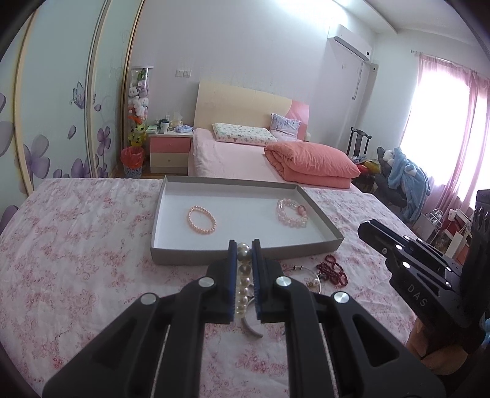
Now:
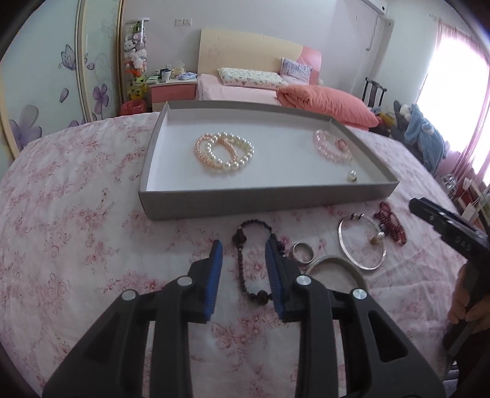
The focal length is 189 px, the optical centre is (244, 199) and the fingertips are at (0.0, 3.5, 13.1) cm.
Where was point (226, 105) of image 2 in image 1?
[211, 181]
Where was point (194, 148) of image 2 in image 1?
[187, 217]
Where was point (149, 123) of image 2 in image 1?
[151, 189]
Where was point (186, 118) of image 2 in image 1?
[180, 189]
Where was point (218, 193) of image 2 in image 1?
[201, 252]
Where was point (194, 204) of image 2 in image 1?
[184, 257]
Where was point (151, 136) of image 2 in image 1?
[155, 205]
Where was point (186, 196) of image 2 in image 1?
[179, 253]
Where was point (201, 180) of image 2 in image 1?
[190, 242]
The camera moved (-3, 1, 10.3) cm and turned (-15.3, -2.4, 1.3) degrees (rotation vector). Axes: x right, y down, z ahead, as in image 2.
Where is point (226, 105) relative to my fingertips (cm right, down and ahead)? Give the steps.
Match in image 1: (211, 181)
Lens distortion: too large to triangulate
Depth ~ 28.7 cm
Right of the camera ~ -2.9 cm
Down from the camera ~ -15.8 cm
Offset = (right, down, depth) - fingertips = (-2.9, -15.8, 28.7) - (0.0, 3.5, 13.1) = (-2.9, -19.3, 15.6) cm
Between the fingers? no
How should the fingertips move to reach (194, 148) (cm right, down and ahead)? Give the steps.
Match in image 1: (187, 217)
Lens distortion: too large to triangulate
Depth ~ 22.7 cm
Right of the camera ~ -6.2 cm
Down from the camera ~ -6.5 cm
Offset = (right, down, depth) - fingertips = (-6.2, -6.5, 22.7) - (0.0, 3.5, 13.1) = (-6.2, -10.0, 9.6) cm
Between the fingers? no
